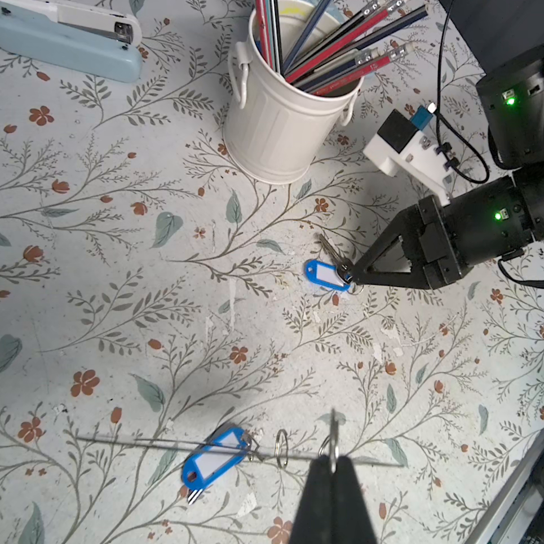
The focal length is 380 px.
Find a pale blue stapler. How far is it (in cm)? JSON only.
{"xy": [75, 35], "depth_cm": 30.5}
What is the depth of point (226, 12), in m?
0.422
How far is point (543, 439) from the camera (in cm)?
41.2
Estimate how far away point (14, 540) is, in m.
0.218
